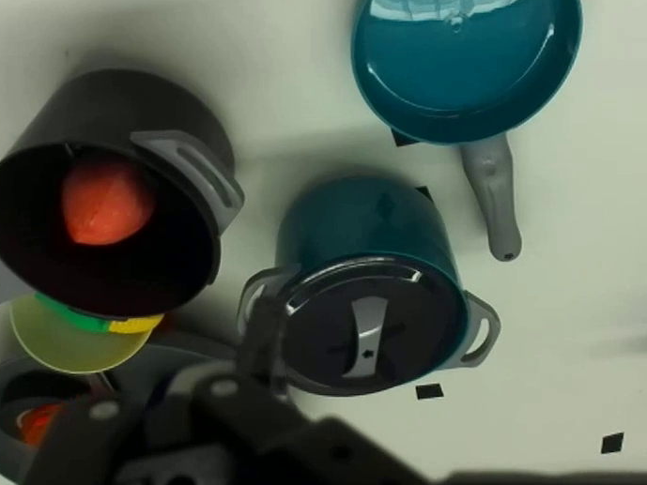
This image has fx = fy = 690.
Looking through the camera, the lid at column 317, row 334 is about 0.38 meters away.
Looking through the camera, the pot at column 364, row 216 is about 0.37 meters away.
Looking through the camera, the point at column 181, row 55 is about 0.37 meters away.
